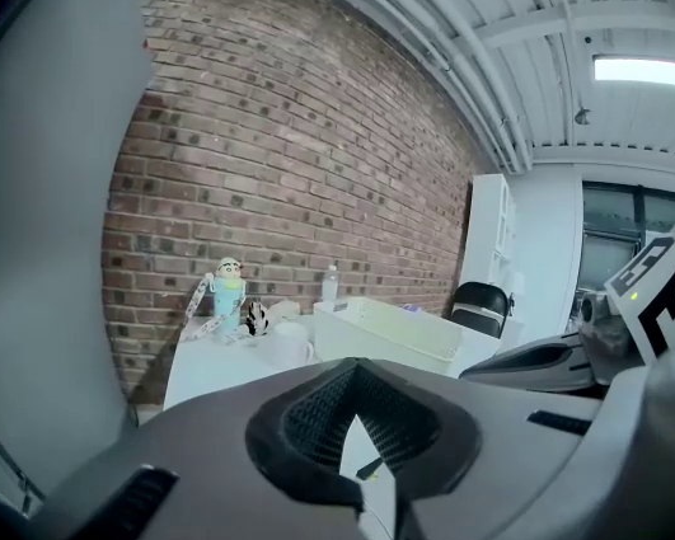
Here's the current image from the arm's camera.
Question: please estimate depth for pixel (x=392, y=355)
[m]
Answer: 0.343

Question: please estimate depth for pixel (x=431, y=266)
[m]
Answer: 1.273

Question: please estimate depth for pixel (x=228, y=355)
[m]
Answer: 0.423

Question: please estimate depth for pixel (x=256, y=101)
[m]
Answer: 0.534

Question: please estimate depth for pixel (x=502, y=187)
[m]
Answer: 1.187

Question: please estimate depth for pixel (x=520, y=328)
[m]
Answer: 1.021

